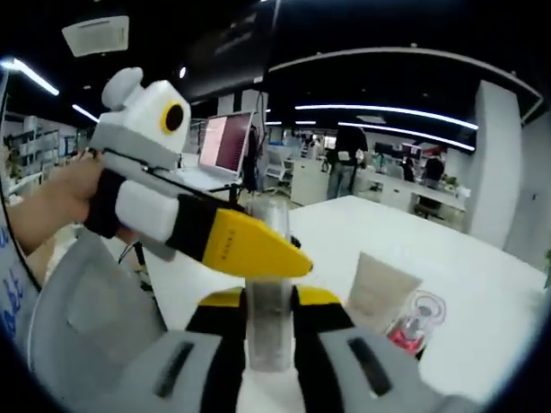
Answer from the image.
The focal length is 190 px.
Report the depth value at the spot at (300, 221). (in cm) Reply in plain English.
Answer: The distance from the camera to the spot at (300, 221) is 68.5 cm.
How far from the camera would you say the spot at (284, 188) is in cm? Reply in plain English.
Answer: The spot at (284, 188) has a depth from the camera of 364.0 cm.
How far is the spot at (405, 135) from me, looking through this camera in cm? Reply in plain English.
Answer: The camera sees the spot at (405, 135) at a depth of 405.5 cm.
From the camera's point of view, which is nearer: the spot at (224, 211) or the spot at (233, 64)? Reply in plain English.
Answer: Comparing the spot at (224, 211) with the spot at (233, 64), the nearer to the camera is the spot at (224, 211).
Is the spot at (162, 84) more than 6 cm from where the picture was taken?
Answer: yes
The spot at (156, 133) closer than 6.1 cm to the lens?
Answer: no
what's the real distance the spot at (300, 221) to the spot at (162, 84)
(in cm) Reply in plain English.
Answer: Measured in 3D, the distance from the spot at (300, 221) to the spot at (162, 84) is 62.9 cm.
